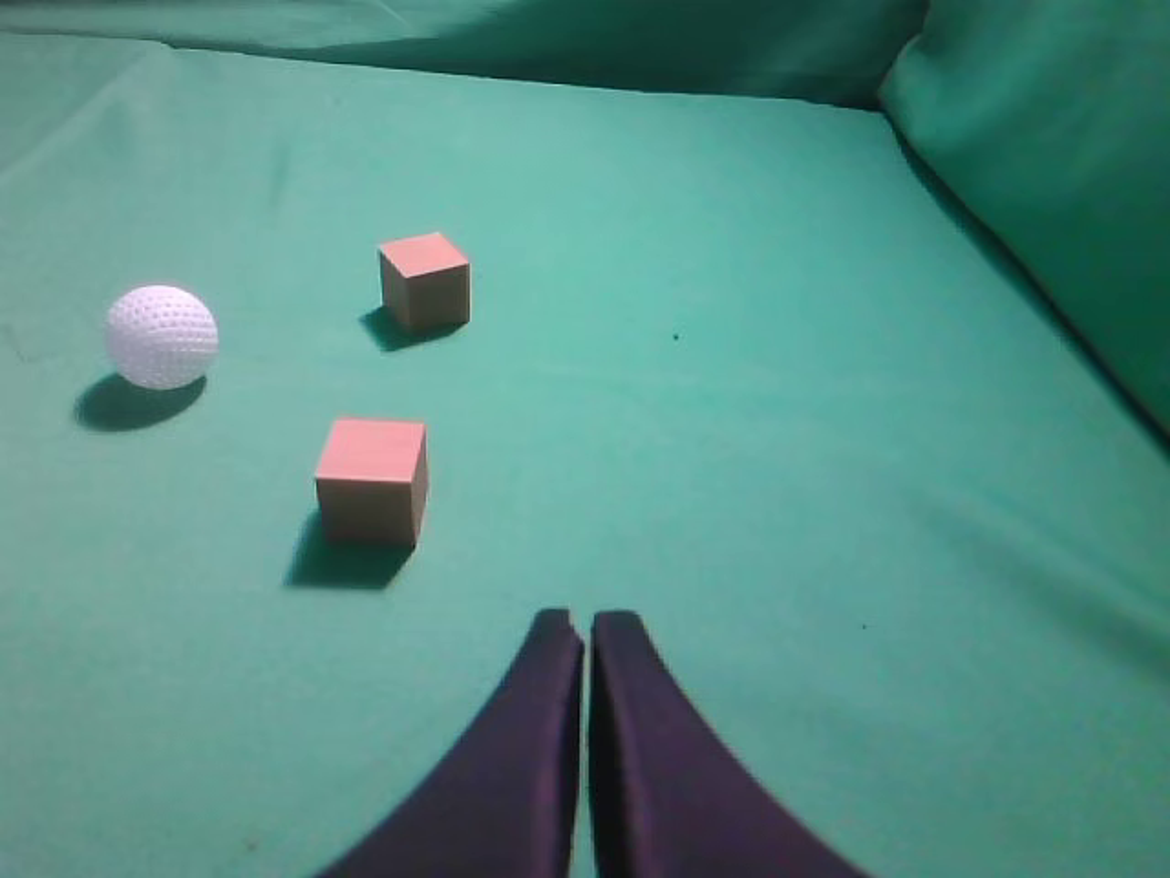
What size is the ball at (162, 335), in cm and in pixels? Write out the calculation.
Actual size ≈ 4.0 cm
Edge pixels: (162, 284), (162, 390)
Size in pixels = 390 − 284 = 106 px
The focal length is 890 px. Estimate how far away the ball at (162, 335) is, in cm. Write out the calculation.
Depth = focal length × actual size ÷ size in pixels = 890 × 4.0 ÷ 106 = 33.6 cm
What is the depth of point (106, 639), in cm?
25.6
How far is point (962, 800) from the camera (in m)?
0.229
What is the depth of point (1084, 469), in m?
0.333
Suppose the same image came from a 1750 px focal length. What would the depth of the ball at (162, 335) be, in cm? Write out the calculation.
Depth = focal length × actual size ÷ size in pixels = 1750 × 4.0 ÷ 106 = 66.0 cm
